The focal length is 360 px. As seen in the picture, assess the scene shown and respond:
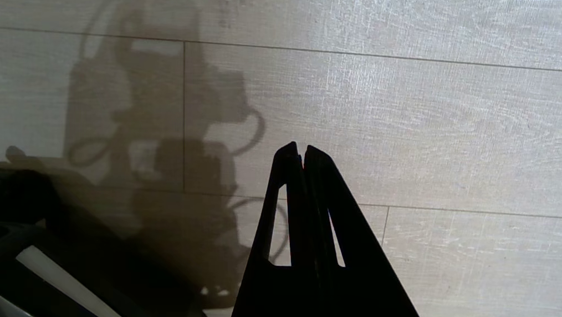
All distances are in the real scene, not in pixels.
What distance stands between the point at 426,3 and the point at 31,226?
0.47m

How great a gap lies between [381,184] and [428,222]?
0.298 ft

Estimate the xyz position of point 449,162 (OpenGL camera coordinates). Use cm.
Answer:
(22.3, -0.6, -47.5)

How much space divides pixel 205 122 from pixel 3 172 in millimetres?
243

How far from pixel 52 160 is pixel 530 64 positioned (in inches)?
24.50

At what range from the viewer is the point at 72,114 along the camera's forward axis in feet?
1.49

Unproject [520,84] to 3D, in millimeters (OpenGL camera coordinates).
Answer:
(299, 93, -450)

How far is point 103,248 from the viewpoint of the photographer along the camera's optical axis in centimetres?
50.1

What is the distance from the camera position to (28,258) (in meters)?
0.27

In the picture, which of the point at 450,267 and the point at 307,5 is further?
the point at 450,267

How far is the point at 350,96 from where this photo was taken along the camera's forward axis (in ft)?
1.48

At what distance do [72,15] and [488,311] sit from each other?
0.70 metres

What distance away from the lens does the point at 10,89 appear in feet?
1.45

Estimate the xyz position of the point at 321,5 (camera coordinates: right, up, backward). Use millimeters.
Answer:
(47, 179, -423)

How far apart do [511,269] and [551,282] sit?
0.07 metres

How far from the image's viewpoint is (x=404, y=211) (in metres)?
0.49

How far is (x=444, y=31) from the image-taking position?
432mm

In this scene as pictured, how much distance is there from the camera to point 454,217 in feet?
1.63

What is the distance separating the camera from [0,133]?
17.99 inches
